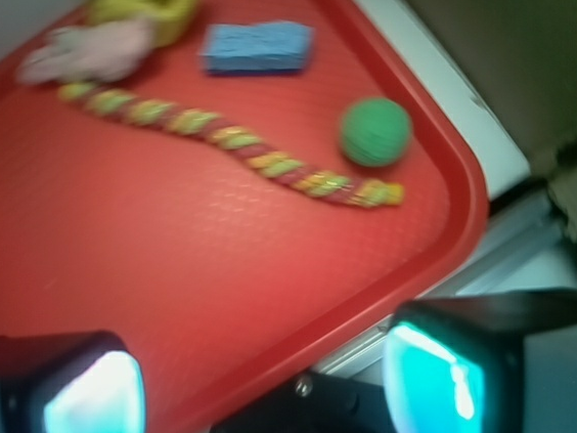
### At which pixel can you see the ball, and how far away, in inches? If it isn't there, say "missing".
column 375, row 132, 7.7 inches

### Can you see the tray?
Yes.

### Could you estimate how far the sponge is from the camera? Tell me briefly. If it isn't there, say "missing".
The z-distance from the camera to the sponge is 8.9 inches.

